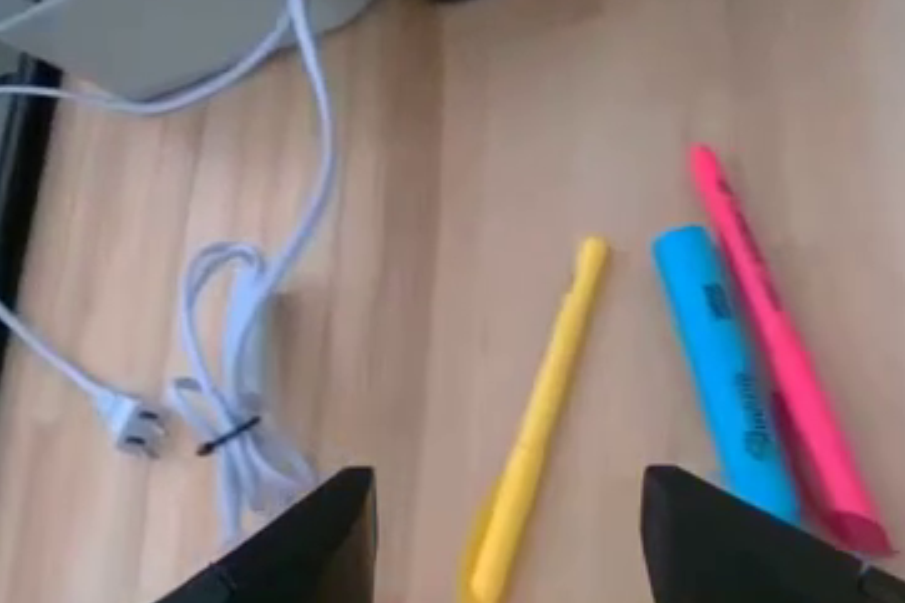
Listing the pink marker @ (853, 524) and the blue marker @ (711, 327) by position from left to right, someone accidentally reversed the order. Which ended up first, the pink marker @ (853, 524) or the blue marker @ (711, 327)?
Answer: The pink marker
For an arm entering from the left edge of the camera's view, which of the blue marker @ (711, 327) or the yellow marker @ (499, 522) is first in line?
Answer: The yellow marker
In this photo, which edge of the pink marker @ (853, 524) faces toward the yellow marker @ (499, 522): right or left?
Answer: Left
